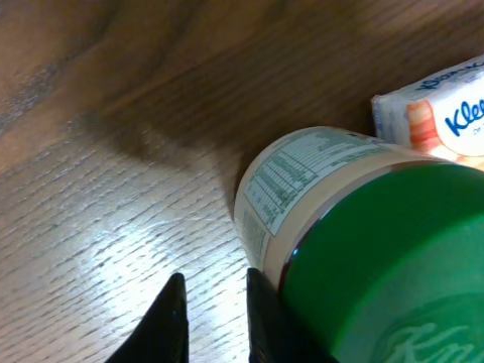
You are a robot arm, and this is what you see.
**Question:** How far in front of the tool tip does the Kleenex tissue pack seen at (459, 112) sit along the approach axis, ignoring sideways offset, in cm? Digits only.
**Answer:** 3.5

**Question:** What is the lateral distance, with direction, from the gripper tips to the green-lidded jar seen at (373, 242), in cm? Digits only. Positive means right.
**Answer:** 3.2

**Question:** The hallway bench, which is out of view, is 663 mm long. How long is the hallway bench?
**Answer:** The hallway bench is 663 mm long.

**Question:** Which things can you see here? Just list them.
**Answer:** A jar with a green lid, a Kleenex pack, a wooden surface and dark gripper fingers.

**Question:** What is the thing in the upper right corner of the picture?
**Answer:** It is a small Kleenex pack, only partly in view.

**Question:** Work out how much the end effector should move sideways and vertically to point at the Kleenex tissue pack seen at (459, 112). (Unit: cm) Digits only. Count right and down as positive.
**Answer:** 8.2, -4.7

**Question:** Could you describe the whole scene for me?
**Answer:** A pale jar with a shiny green lid sits on a brown wood-grain surface, with a Kleenex pack beside it. Dark gripper fingers reach in from the bottom edge, and light reflects off the wood on the left.

